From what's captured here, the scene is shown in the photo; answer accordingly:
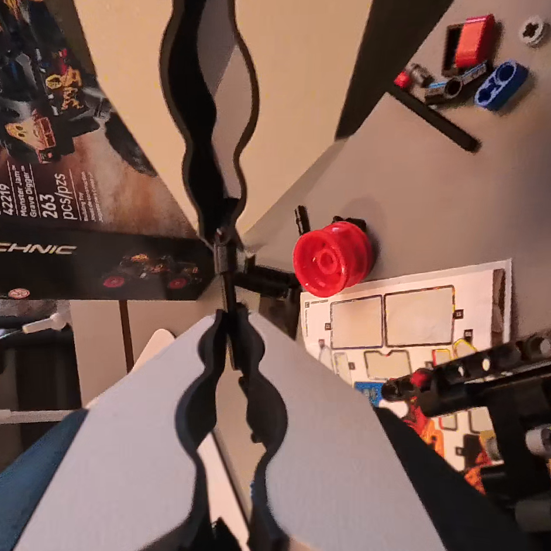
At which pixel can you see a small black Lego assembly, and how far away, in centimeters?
(224, 267), 15.2 centimeters

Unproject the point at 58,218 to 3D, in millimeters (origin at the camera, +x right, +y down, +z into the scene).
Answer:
(-109, -25, 235)

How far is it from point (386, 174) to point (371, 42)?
0.435 feet

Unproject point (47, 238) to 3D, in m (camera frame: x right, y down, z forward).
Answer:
(-0.115, -0.015, 0.233)

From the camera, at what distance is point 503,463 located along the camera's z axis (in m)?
0.133

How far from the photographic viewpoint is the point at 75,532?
0.061 meters

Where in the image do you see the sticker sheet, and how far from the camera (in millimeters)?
[418,322], 207 millimeters

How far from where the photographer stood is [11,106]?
25.0cm

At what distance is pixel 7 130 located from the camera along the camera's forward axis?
241 mm

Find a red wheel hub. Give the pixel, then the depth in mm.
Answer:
(332,257), 224 mm

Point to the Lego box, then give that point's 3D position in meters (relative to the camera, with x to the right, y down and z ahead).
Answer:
(11, 108), at (-0.135, -0.080, 0.249)

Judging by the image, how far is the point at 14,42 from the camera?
0.890 ft

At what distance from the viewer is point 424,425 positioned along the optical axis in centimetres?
20.2

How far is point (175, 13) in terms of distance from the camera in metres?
0.104

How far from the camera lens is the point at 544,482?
12.8 centimetres
